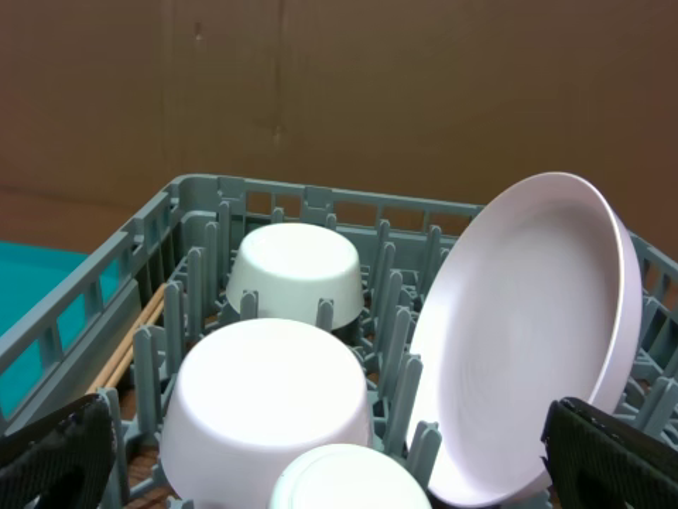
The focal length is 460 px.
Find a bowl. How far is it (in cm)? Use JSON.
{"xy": [269, 398], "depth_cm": 22.3}
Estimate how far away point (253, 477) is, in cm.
20.1
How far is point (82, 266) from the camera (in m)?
0.30
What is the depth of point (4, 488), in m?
0.06
